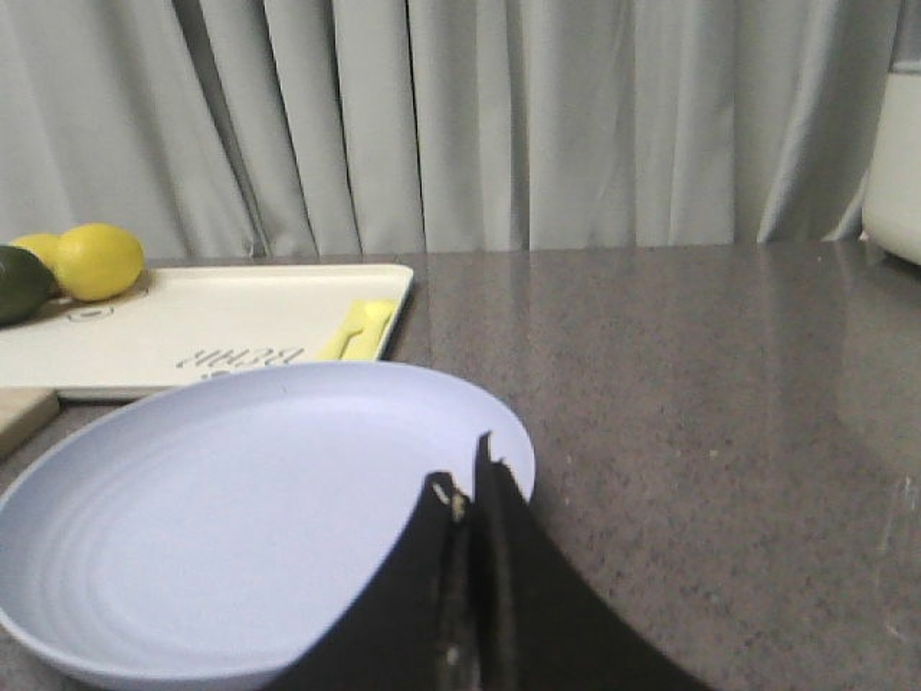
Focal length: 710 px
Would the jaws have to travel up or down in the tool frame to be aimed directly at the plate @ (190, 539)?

down

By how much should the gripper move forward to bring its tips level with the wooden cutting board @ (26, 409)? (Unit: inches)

10.7 inches

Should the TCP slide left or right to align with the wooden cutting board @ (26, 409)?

left

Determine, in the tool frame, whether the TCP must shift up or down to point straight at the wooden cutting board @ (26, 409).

down

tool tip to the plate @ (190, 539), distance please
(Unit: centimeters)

23.9 centimeters

